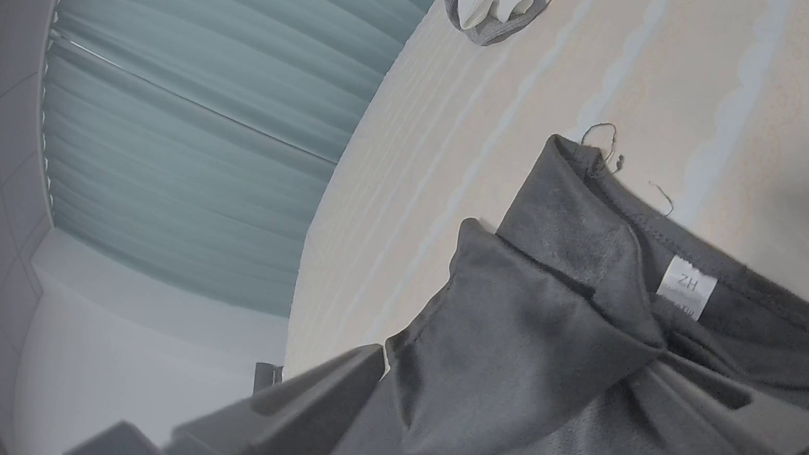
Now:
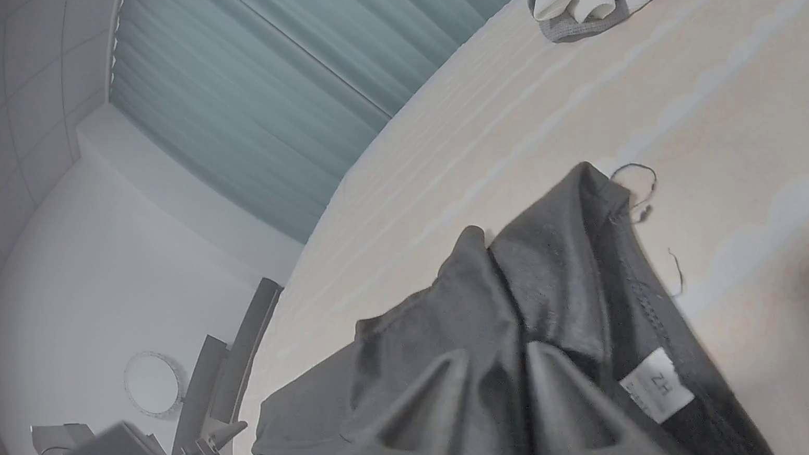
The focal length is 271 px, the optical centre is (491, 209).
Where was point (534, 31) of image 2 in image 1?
[460, 40]
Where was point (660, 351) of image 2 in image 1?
[676, 257]
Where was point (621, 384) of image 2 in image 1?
[659, 294]
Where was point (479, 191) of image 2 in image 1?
[461, 196]
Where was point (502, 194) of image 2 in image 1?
[485, 191]
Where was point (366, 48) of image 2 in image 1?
[294, 102]
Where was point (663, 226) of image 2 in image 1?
[637, 166]
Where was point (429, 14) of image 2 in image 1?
[347, 52]
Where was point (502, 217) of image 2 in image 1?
[497, 210]
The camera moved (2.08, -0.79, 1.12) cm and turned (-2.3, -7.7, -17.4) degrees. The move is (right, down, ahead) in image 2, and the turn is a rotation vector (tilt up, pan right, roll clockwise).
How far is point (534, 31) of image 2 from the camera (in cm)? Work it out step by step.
Same point in image 1: (460, 40)
Lens distortion: too large to triangulate
Estimated depth ≈ 37.5 cm
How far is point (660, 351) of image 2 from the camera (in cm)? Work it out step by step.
Same point in image 1: (676, 257)
Lens distortion: too large to triangulate
Estimated depth ≈ 7.5 cm
